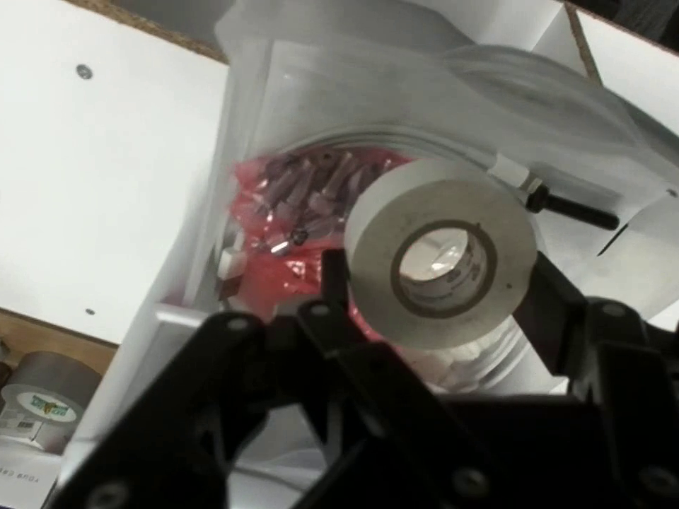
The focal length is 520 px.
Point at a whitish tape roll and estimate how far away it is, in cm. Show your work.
Pixel: (437, 195)
Edge pixels: (427, 159), (456, 346)
Size in pixels = sqrt((456 - 427)**2 + (346 - 159)**2) = 189 px
Physical size ~ 5.8 cm
Distance from the camera = focal length * physical size / size in pixels = 520 * 5.8 / 189 = 16.0 cm
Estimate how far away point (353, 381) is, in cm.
9.0
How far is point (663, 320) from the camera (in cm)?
31.4
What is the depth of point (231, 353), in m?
0.10
